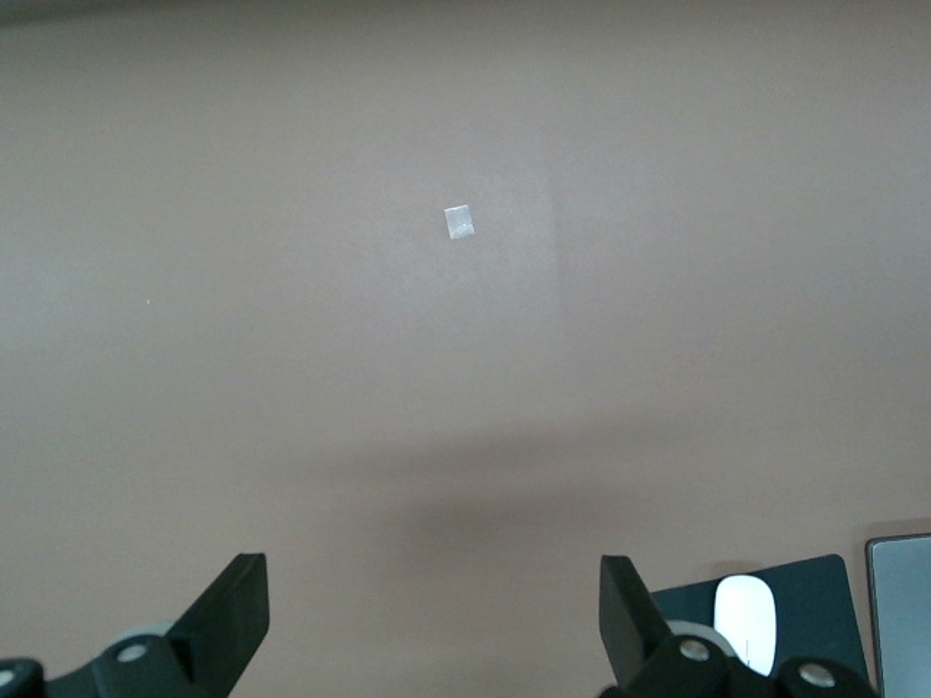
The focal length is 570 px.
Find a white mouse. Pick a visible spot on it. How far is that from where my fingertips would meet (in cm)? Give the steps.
Where the fingertips would meet: pixel (434, 568), depth ≈ 16.4 cm
White mouse: pixel (745, 618), depth ≈ 55.4 cm
Forward = object depth - fingertip depth = 55.4 - 16.4 = 39.0 cm
Right of the fingertips ≈ 28.3 cm
Down from the fingertips ≈ 19.9 cm
Distance = √(forward² + right² + down²) = √(39.0² + 28.3² + 19.9²) = 52.1 cm
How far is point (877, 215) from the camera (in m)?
0.535
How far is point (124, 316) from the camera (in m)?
0.572
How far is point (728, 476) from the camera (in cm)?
55.7
